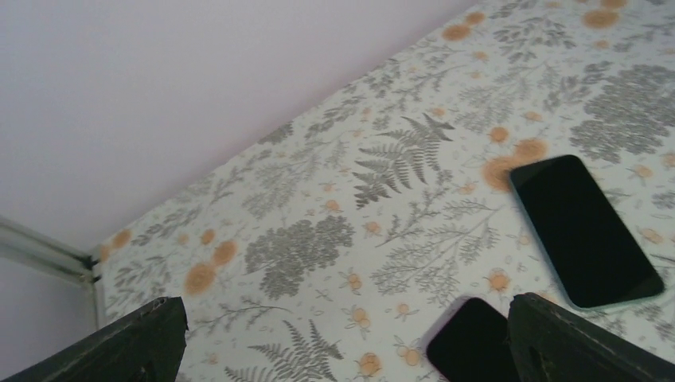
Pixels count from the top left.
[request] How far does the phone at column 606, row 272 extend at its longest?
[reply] 143mm
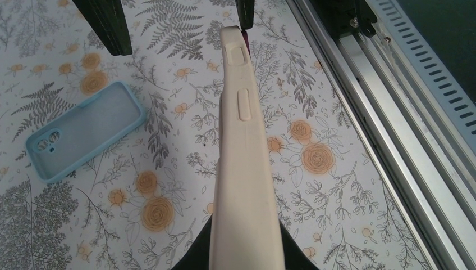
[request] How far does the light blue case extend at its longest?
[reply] 154mm
